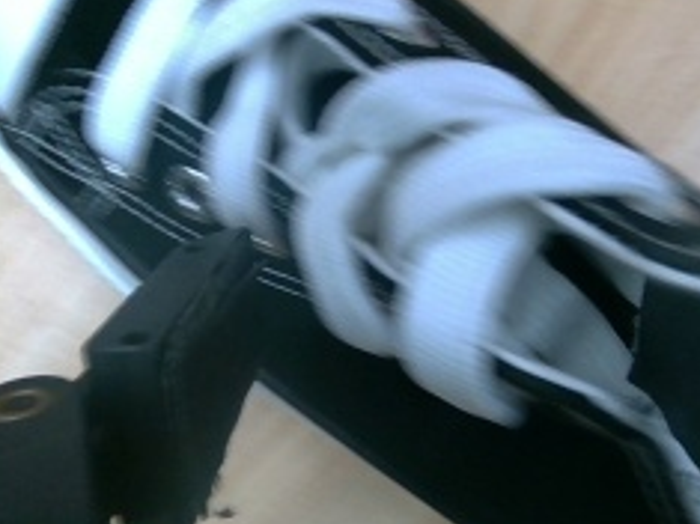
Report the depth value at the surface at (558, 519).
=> Somewhere near 0.130 meters.
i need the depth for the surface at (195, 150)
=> It's 0.135 meters away.
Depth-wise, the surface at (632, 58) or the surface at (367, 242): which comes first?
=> Pretty sure it's the surface at (367, 242).
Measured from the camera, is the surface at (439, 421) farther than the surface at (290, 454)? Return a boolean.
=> false
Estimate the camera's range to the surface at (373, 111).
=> I'd estimate 0.120 meters.
